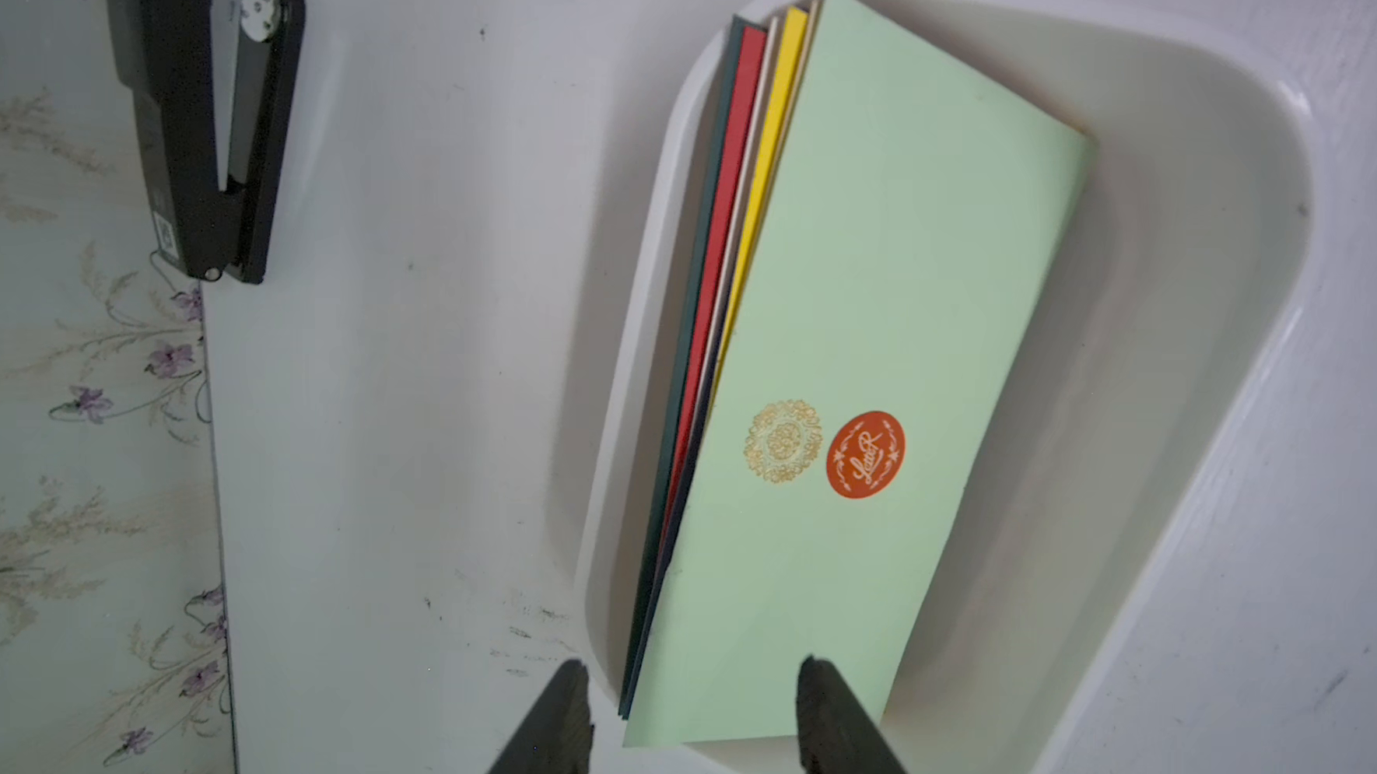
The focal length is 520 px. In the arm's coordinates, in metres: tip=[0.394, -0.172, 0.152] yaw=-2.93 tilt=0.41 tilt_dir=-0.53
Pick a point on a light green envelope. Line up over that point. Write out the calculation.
Light green envelope: at (870, 319)
Spot straight below the gripper: (778, 513)
Offset right in the picture ≈ 0.025 m
Offset up in the picture ≈ 0.057 m
Picture right, in the arm's axes = (cos(yaw), sin(yaw)) = (cos(-2.93), sin(-2.93)) = (-0.978, -0.210)
Picture up, in the arm's axes = (-sin(yaw), cos(yaw)) = (0.210, -0.978)
Move = offset right · picture right + offset up · picture up = 0.025 · (-0.978, -0.210) + 0.057 · (0.210, -0.978) = (-0.012, -0.061) m
Target = tip + move = (0.394, -0.172) + (-0.012, -0.061) = (0.382, -0.233) m
Length of the move = √((-0.012)² + (-0.061)²) = 0.062 m
Lined up before moving (within 0.02 m)? 0.062 ≥ 0.02, so no
